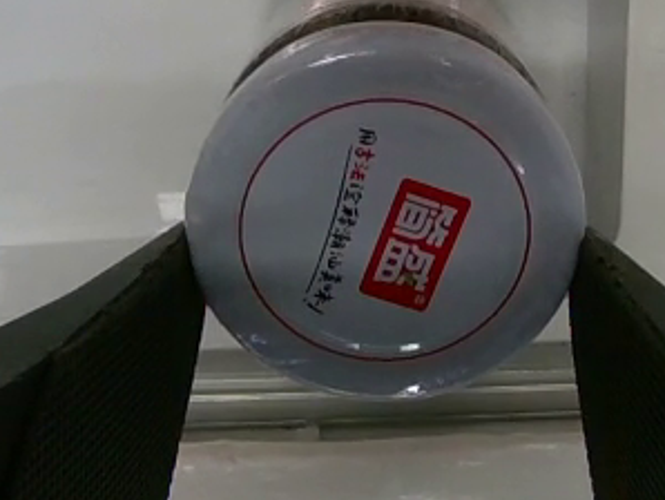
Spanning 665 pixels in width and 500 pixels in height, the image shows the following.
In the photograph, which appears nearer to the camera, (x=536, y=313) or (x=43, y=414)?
(x=43, y=414)

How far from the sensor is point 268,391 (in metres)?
0.272

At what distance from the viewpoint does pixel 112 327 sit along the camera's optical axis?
10.9cm

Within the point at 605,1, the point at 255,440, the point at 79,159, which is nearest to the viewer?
the point at 605,1

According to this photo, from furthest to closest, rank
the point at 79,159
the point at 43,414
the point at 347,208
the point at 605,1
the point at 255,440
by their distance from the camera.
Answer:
the point at 255,440 > the point at 79,159 > the point at 605,1 > the point at 347,208 > the point at 43,414

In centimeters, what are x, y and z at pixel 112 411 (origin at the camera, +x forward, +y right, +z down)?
(11.0, -2.6, 1.9)

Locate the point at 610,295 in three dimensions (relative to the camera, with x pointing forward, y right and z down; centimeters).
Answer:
(11.3, 3.7, 0.6)

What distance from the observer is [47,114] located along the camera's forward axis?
22.9 cm

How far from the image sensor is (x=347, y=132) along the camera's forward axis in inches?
4.98

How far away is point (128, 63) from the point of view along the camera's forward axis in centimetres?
22.2

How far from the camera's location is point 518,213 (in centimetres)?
13.1

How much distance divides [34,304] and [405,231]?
15.4cm

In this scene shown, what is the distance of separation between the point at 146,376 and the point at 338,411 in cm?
15.8

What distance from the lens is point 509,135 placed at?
126mm

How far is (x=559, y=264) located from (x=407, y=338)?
1.06 inches

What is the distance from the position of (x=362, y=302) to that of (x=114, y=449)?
1.75 inches

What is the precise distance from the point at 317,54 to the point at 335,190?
20 mm

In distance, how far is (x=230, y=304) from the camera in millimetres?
141

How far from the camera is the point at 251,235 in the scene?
13.5 cm

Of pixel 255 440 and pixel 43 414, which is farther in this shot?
pixel 255 440

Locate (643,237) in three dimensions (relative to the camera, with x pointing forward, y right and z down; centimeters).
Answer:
(24.1, 8.8, -0.3)

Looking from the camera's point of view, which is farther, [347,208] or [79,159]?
[79,159]
